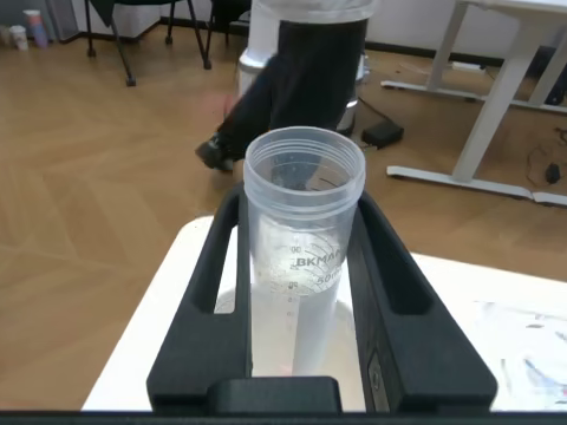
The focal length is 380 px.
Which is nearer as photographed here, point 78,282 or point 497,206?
point 78,282

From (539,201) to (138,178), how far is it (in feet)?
5.260

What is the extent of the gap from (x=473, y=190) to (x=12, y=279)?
169.2 cm

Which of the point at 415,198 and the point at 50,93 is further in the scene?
the point at 50,93

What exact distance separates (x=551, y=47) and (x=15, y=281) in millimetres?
3139

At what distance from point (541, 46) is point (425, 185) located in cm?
174.5

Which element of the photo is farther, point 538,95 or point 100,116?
point 538,95

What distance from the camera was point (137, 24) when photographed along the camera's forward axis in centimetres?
259.3

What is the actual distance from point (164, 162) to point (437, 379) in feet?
5.206

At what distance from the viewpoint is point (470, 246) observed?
1.364 meters

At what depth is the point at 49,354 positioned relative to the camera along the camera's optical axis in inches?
36.30

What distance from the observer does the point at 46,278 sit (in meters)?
1.089

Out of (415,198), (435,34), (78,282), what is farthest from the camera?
(435,34)

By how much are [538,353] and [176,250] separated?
0.831 feet

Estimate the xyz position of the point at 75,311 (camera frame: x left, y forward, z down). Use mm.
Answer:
(575, 1018, 272)

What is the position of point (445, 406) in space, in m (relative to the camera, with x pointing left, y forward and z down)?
(-0.038, 0.092, 0.046)

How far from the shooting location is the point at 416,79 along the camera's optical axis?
2.511 m

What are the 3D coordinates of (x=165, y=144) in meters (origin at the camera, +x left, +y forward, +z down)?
(0.520, 1.658, -0.300)

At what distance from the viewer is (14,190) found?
1.353m

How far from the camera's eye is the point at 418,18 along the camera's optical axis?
2780mm

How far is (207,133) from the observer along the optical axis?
1.754 m

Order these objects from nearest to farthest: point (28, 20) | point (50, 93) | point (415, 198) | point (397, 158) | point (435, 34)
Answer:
point (415, 198)
point (397, 158)
point (50, 93)
point (28, 20)
point (435, 34)

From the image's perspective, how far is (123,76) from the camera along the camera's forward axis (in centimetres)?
214.1
